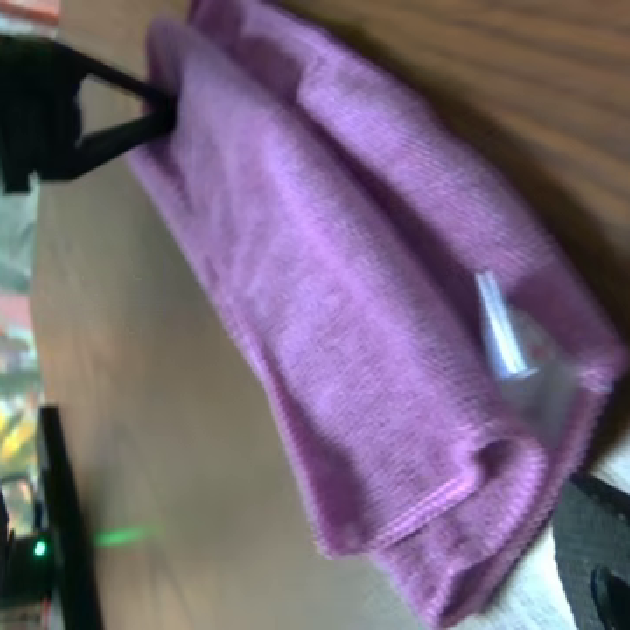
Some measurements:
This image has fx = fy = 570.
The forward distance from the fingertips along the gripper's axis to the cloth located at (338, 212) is 0.101 m.
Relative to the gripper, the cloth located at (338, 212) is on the right.
